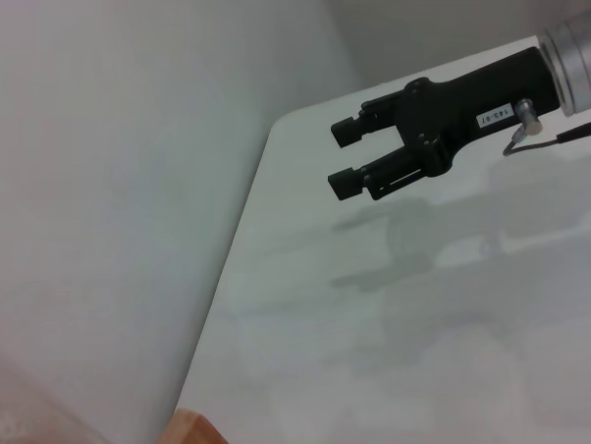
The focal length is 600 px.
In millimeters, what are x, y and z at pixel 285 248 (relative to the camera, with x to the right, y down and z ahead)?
(-9, 24, 548)

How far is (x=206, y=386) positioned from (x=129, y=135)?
0.208m

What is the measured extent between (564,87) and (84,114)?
1.043 feet

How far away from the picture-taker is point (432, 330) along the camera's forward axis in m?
0.417

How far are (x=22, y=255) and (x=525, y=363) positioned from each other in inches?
12.42

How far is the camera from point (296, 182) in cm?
61.7

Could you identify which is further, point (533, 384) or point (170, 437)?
point (533, 384)

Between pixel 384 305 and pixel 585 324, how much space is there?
0.444 feet

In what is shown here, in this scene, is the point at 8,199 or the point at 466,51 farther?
the point at 466,51

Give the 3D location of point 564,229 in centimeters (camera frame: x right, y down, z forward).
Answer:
(19.1, 0.5, 43.4)

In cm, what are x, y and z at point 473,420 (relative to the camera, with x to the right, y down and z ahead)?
(10.6, 11.8, 35.9)

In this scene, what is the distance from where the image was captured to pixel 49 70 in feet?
1.348

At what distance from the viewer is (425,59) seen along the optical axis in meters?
1.055

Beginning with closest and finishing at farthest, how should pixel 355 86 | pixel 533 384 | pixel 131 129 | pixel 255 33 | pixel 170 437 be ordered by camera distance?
pixel 170 437 < pixel 533 384 < pixel 131 129 < pixel 255 33 < pixel 355 86

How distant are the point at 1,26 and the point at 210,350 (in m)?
0.280

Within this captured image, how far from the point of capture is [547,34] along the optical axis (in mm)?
351

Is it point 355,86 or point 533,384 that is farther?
point 355,86

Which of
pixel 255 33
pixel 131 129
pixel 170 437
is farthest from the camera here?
pixel 255 33

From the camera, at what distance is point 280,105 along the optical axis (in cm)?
75.4

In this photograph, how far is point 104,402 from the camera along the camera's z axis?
41.0 centimetres

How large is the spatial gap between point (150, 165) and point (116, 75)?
7.5 centimetres

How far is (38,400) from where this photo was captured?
36.2cm

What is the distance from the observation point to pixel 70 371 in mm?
387
